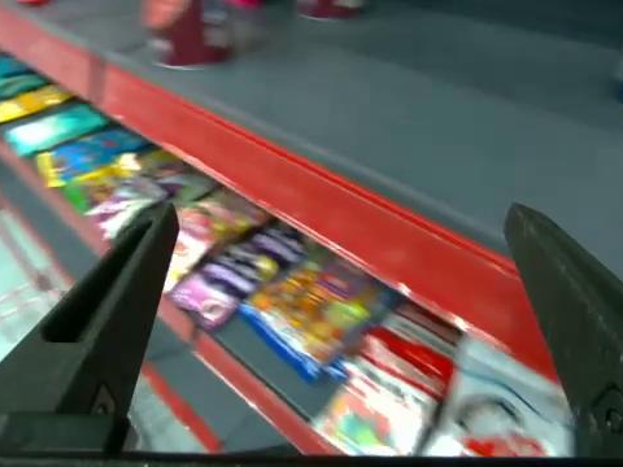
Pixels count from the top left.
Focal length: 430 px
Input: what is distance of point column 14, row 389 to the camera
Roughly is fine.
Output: 0.07 meters
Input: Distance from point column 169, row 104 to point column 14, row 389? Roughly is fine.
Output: 0.27 meters
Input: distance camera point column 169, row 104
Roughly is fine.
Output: 0.31 meters
